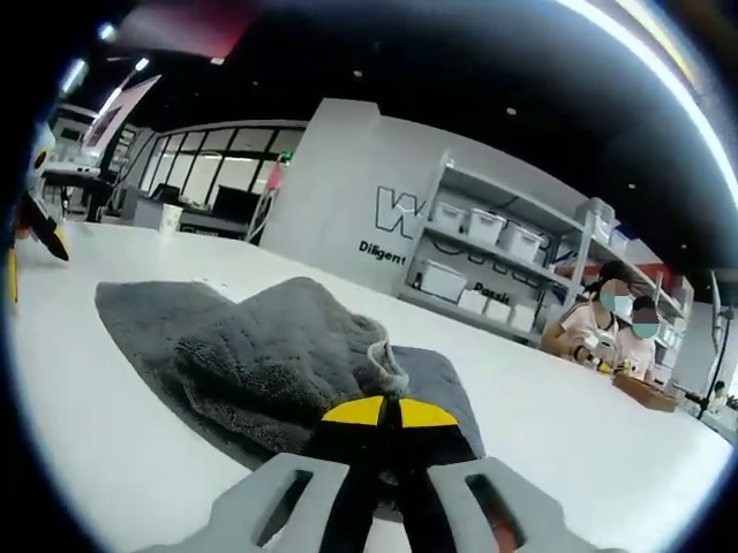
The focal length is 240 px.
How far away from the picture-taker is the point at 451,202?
2.426 meters

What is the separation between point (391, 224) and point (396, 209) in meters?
0.175

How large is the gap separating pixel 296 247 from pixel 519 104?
112.74 inches

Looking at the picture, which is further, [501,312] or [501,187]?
[501,312]

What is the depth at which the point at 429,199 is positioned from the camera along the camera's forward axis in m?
1.851

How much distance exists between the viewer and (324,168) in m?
2.523

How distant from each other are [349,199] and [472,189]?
4.301 ft

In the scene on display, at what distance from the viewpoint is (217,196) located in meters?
3.194

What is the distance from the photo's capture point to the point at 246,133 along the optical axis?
3268 millimetres

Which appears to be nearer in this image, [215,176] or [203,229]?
[203,229]

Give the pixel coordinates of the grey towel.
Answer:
(260,357)

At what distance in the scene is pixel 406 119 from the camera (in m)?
2.400

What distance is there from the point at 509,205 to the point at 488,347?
82.59 inches

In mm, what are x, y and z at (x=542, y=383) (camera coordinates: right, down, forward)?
(332, 201, 402)

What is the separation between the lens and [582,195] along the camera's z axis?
219.5 cm

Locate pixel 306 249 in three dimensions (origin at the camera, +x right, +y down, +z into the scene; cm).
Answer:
(-86.5, -42.3, 263.7)

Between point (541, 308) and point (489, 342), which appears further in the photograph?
point (541, 308)

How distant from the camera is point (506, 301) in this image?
2448mm
